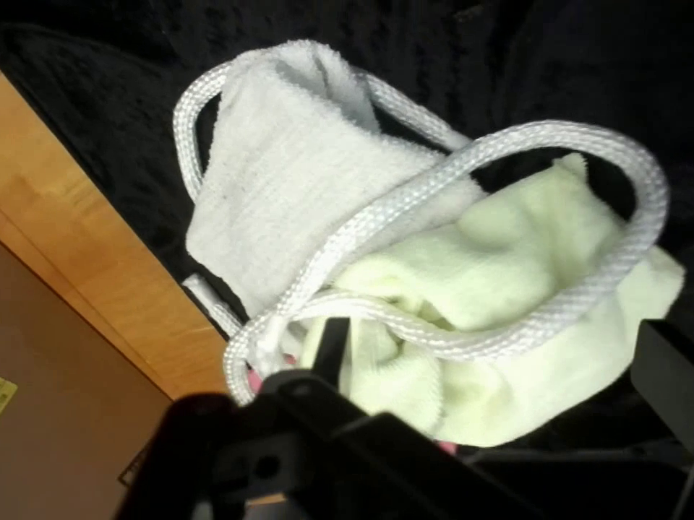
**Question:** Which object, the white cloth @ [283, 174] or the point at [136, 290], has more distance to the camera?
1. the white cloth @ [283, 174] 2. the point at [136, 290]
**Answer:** 2

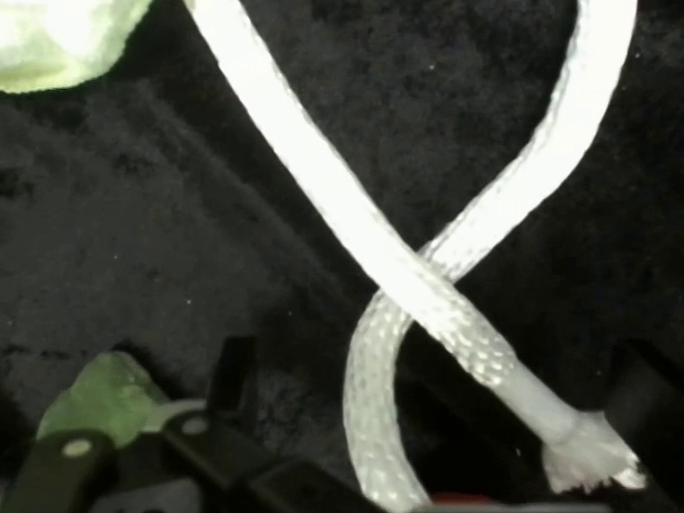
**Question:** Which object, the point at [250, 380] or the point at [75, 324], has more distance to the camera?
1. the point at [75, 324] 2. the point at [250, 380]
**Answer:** 1

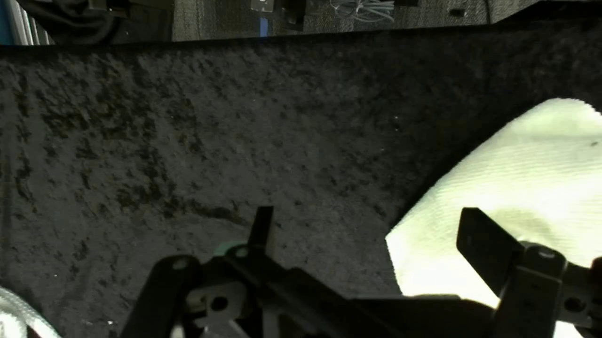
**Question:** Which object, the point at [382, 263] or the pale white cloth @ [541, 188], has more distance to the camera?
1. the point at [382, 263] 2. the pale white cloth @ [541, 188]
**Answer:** 1

